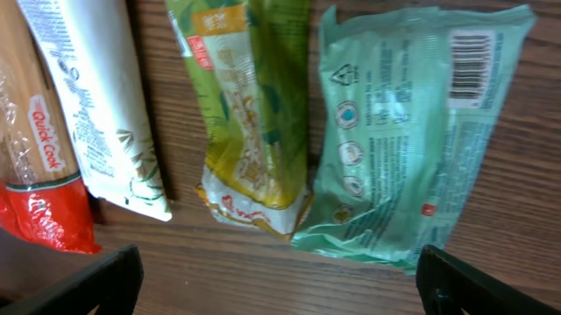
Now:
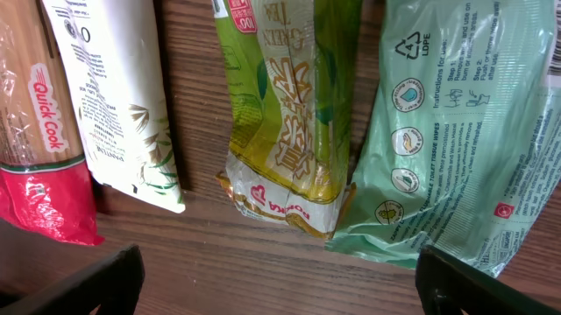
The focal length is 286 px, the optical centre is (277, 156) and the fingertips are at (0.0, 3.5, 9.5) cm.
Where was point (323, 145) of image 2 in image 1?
[272, 161]
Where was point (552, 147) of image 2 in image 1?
[463, 155]
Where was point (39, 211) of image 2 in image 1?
[41, 224]
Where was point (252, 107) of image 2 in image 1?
[222, 127]
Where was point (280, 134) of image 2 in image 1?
[243, 151]
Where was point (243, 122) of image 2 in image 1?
[216, 140]
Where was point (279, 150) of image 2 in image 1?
[242, 164]
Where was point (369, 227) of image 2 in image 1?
[326, 227]
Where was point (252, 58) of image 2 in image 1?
[214, 88]
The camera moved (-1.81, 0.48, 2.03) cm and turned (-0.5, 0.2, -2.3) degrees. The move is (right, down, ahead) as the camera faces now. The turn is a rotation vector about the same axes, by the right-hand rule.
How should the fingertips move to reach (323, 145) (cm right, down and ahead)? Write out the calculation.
Same point in image 1: (272, 161)
Lens distortion: small
With the camera's turn undone = (272, 161) rotated by (0.5, -0.2, 2.3) degrees = (271, 158)
Disparity in x = 271 − 323 = -52 px
Pixels from centre = 271 − 277 = -6 px
Depth = (focal length × move right − pixels from centre × move ahead) / disparity = (286 × (-1.81) − (-6) × 2.03) / (-52) = (-517.66 − (-12.18)) / (-52) = -505.48 / (-52) = 9.7 cm
Right of the camera = (x − centre x) × depth / focal length = (323 − 277) × 9.7 / 286 = 1.6 cm
Down from the camera = (y − centre y) × depth / focal length = (145 − 156) × 9.7 / 286 = -0.4 cm
From the fingertips = (right, down, depth) − fingertips = (1.6, -0.4, 9.7) − (0.0, 3.5, 9.5) = (1.6, -3.9, 0.2) cm
Between the fingers? no
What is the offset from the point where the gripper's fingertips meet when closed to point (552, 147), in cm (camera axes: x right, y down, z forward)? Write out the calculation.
Same point in image 1: (463, 155)
Lens distortion: small
With the camera's turn undone = (463, 155) rotated by (0.5, -0.2, 2.3) degrees = (462, 160)
Disparity in x = 462 − 552 = -90 px
Pixels from centre = 462 − 277 = 185 px
Depth = (focal length × move right − pixels from centre × move ahead) / disparity = (286 × (-1.81) − 185 × 2.03) / (-90) = (-517.66 − 375.55) / (-90) = -893.21 / (-90) = 9.9 cm
Right of the camera ≈ 9.7 cm
Down from the camera ≈ -0.3 cm
From the fingertips = (right, down, depth) − fingertips = (9.7, -0.3, 9.9) − (0.0, 3.5, 9.5) = (9.7, -3.8, 0.4) cm
Between the fingers? no
